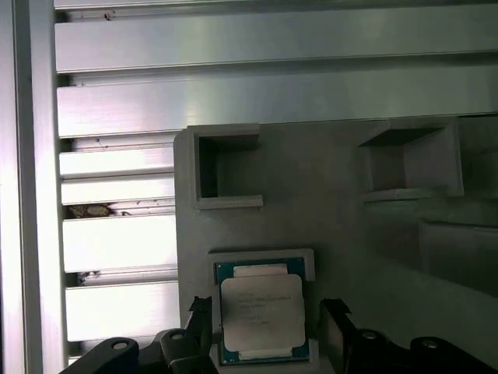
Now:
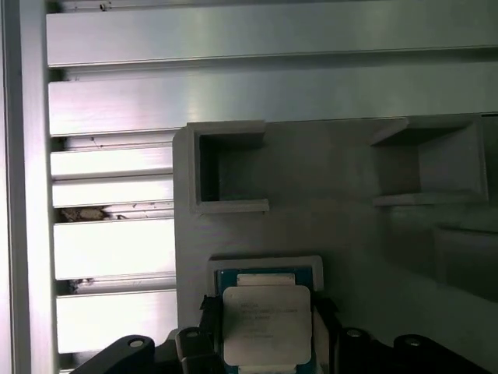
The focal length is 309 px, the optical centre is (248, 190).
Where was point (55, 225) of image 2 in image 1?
[64, 221]
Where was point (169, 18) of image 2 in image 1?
[169, 26]
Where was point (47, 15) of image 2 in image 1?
[56, 25]
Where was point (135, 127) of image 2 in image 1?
[138, 129]
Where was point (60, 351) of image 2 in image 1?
[69, 339]
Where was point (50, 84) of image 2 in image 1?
[58, 89]
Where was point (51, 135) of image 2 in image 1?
[60, 136]
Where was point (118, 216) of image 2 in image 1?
[123, 213]
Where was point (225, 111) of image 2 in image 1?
[222, 113]
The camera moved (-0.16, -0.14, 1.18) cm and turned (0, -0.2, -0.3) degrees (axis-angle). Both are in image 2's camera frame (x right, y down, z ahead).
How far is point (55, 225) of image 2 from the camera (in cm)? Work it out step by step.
In image 1: (64, 221)
Lens distortion: small
Corrected for the turn = (64, 221) rotated by (0, 0.2, 0.3) degrees = (65, 220)
Disparity in x = 65 - 55 = 10 px
Pixels from centre = 65 - 248 = -183 px
Depth = (focal length * move right - pixels from centre * move ahead) / disparity = (309 * (-0.16) - (-183) * 1.18) / 10 = (-49.44 - (-215.94)) / 10 = 166.5 / 10 = 16.6 cm
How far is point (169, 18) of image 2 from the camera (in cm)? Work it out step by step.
In image 1: (169, 26)
Lens distortion: small
Corrected for the turn = (169, 26) rotated by (0, 0.2, 0.3) degrees = (171, 26)
Disparity in y = 26 - 18 = 8 px, too small to triangulate
Depth ≈ 17.6 cm
